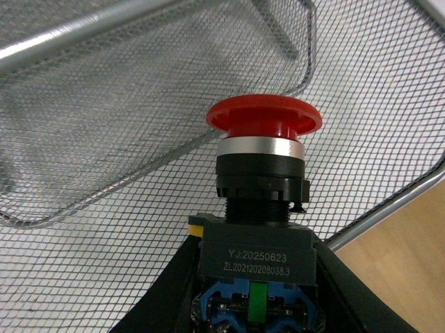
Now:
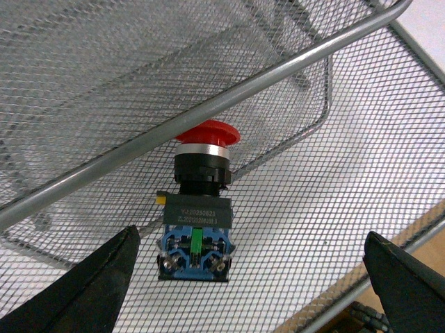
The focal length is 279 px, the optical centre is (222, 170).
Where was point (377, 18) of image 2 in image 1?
out of view
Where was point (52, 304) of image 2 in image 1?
on the gripper
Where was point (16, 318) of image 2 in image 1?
on the gripper
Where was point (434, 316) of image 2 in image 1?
on the gripper
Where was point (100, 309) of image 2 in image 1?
on the gripper
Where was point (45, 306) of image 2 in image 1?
on the gripper
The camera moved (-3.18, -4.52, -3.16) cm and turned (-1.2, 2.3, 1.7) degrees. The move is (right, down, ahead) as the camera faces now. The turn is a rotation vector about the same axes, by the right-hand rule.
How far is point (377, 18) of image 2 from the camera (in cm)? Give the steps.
Same point in image 1: out of view, so can't triangulate
Depth ≈ 11.7 cm
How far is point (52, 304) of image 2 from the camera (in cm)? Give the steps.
Same point in image 1: it moves with the camera, so can't triangulate
Depth ≈ 6.5 cm
